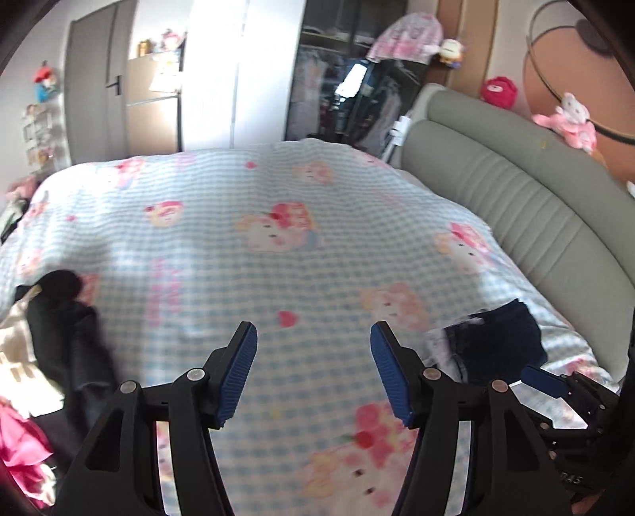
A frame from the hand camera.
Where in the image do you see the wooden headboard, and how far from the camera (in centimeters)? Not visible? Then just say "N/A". N/A
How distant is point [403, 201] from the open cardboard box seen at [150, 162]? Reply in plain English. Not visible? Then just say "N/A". N/A
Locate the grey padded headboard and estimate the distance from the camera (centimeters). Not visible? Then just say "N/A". [516, 191], 60.4 cm
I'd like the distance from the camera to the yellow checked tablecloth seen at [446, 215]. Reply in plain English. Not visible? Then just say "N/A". N/A
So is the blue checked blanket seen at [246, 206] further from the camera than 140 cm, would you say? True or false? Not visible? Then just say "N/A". False.
